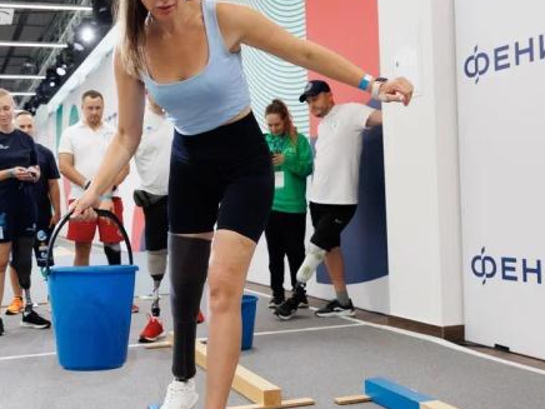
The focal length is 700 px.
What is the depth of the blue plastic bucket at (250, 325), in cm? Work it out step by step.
Edges: (250, 293), (244, 351)
Real span ~ 27.2 cm
Apparent span = sqrt((250 - 244)**2 + (351 - 293)**2) = 58 px
Distance from the camera = focal length * real span / apparent span = 700 * 27.2 / 58 = 328.3 cm
